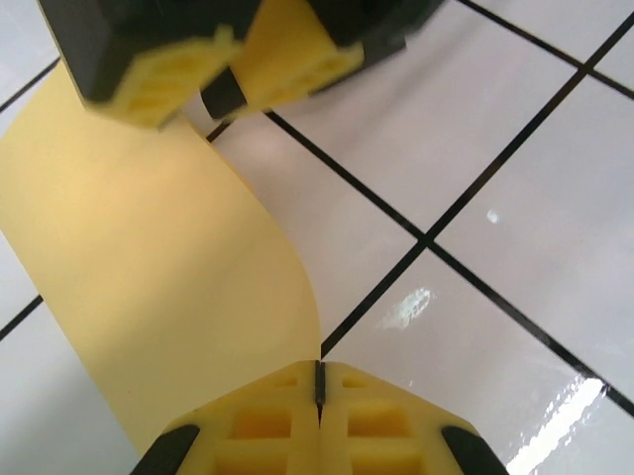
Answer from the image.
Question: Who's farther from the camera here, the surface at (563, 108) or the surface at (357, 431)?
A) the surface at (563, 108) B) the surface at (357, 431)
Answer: A)

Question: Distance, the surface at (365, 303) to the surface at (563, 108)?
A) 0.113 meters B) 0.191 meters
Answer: A)

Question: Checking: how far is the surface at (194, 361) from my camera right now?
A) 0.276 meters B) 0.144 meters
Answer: B)

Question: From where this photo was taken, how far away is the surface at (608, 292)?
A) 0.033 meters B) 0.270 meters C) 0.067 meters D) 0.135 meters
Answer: D)

